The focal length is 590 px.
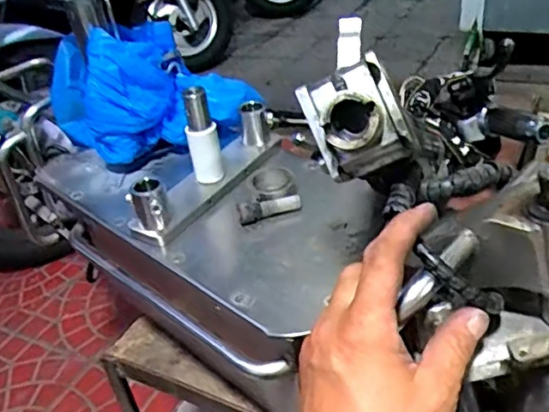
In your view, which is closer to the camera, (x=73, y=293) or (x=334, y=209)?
(x=334, y=209)

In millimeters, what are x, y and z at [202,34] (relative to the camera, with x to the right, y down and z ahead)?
(-291, -696, 2375)

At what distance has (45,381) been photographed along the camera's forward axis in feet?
3.886

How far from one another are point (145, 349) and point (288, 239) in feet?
0.826

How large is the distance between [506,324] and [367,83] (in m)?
0.184

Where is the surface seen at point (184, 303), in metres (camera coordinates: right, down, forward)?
(-0.118, 0.128, 0.768)

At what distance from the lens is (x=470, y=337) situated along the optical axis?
34.4cm

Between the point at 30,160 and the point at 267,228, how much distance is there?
0.392 m

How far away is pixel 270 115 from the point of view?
677 mm

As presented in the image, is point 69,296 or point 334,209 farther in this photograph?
point 69,296

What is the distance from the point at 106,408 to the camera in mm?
1079

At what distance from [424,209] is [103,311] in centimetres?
111.8

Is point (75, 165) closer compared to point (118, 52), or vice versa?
point (118, 52)

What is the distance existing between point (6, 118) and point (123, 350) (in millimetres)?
393

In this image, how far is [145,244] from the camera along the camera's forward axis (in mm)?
585

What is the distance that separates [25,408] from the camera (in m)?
1.131

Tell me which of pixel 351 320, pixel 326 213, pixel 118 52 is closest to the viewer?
pixel 351 320

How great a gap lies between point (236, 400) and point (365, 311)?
13.23 inches

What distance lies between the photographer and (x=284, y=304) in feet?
1.586

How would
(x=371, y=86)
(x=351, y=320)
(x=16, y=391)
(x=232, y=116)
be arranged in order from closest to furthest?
(x=351, y=320) < (x=371, y=86) < (x=232, y=116) < (x=16, y=391)

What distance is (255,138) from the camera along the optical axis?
68.5 cm

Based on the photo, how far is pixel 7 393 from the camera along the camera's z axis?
3.842 feet

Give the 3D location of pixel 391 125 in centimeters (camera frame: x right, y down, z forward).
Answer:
(7.6, -5.2, 38.4)
